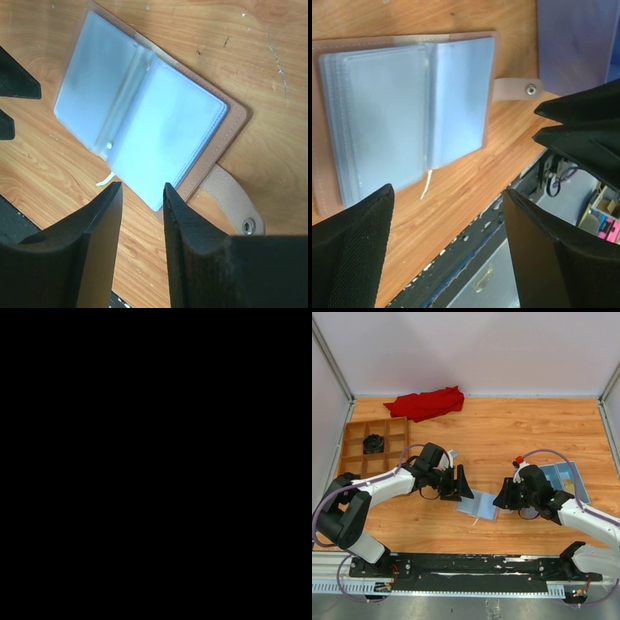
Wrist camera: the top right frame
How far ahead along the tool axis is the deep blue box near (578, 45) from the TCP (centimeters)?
15 cm
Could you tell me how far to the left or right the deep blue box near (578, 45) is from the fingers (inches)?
4 in to the right
